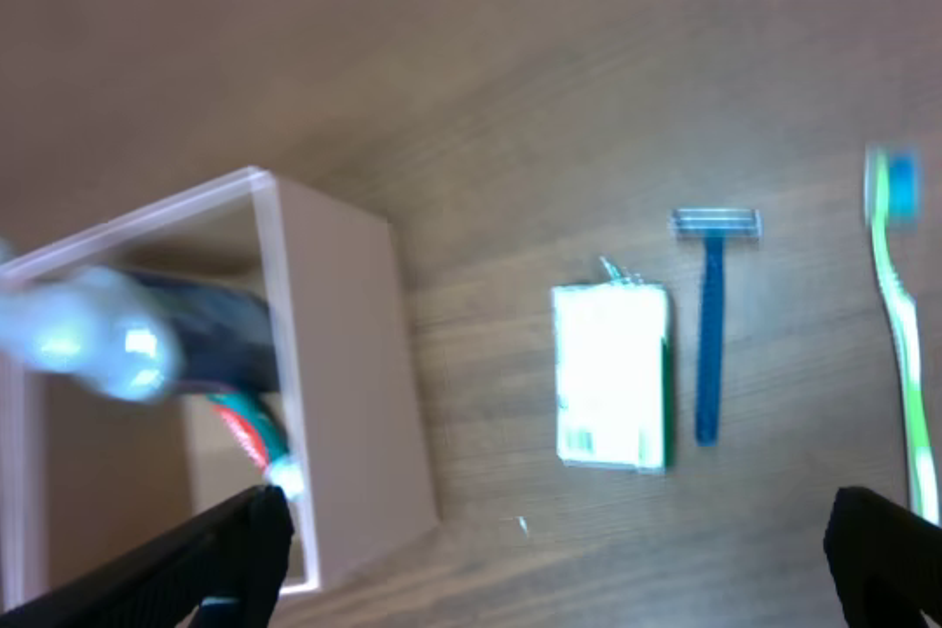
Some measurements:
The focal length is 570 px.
The approach-axis offset between the TCP and the toothbrush at pixel x=890, y=166 is 0.203 m.
Centering the claw on the toothbrush at pixel x=890, y=166 means moving it 0.162 m right and 0.023 m up.
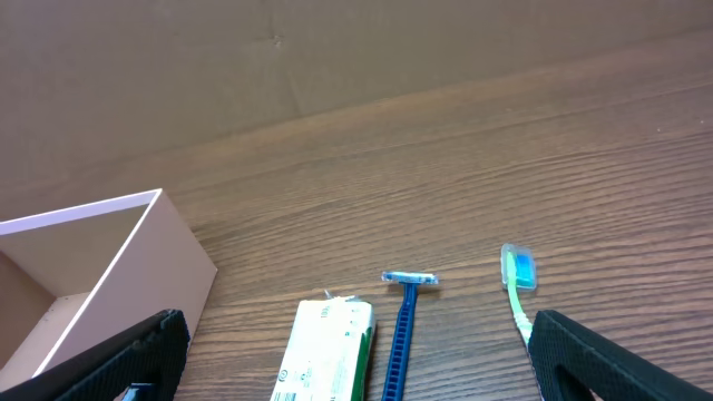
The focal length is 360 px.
The approach-axis offset between the TCP and the blue razor at pixel x=412, y=280 is 0.160 m.
